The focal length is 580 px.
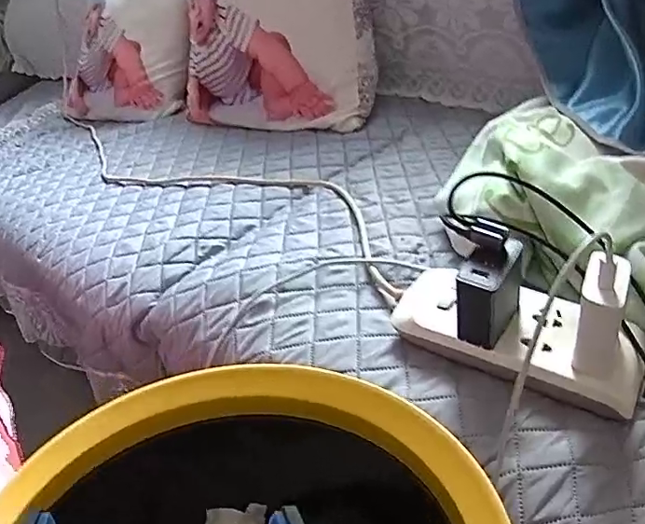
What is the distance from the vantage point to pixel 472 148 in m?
0.603

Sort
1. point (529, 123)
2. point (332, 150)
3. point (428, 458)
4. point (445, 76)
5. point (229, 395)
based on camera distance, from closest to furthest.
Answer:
point (428, 458) → point (229, 395) → point (529, 123) → point (332, 150) → point (445, 76)

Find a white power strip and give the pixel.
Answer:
(525, 326)

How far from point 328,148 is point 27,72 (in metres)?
1.659

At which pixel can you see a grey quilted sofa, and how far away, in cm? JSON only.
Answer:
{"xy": [255, 254], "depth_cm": 59.3}

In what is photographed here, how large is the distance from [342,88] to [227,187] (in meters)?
0.252

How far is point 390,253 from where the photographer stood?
54.9 centimetres

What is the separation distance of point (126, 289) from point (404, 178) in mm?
355

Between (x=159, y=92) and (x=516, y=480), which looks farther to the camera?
(x=159, y=92)

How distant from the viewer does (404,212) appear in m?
0.616

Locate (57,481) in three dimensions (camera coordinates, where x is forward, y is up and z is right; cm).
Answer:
(27.3, -11.9, -14.3)

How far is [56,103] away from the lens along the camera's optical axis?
1.452m

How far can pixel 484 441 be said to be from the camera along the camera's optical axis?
36.3cm

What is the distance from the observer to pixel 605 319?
0.332 meters

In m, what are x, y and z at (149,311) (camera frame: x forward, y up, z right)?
(0.580, -0.051, -0.180)

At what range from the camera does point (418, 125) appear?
833 millimetres

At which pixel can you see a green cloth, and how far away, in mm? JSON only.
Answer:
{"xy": [628, 205], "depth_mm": 430}

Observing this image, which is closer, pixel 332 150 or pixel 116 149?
pixel 332 150

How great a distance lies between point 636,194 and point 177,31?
93.7 centimetres

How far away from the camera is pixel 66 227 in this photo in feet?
2.472
